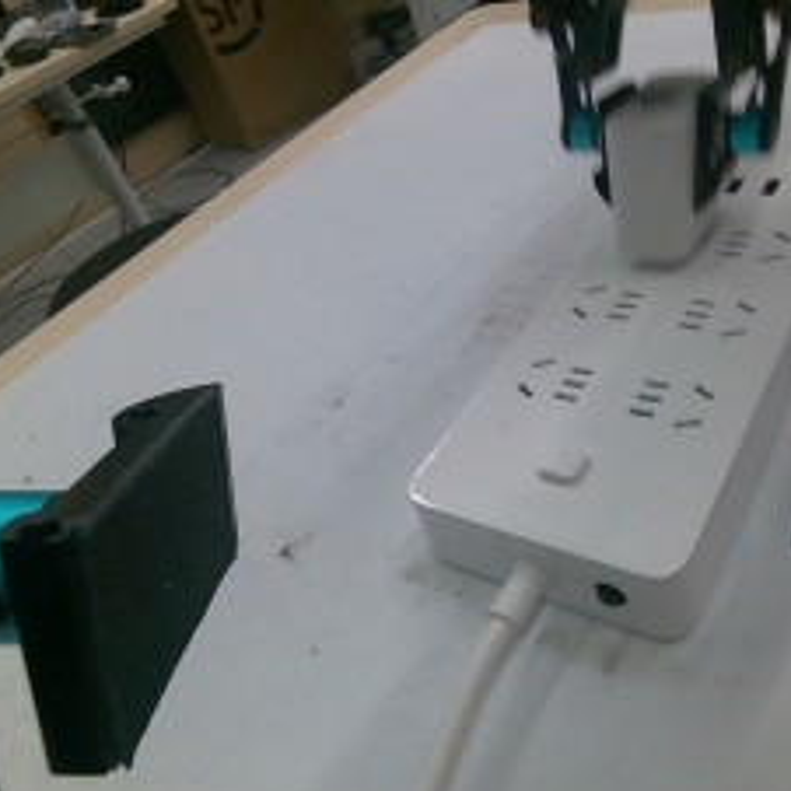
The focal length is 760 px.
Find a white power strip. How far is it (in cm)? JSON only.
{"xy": [589, 474], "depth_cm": 21.7}
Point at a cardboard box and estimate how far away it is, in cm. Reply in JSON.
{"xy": [260, 57], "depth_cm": 243.0}
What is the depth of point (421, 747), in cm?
20.3
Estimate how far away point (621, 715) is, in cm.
19.5
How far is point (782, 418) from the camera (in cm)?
24.6
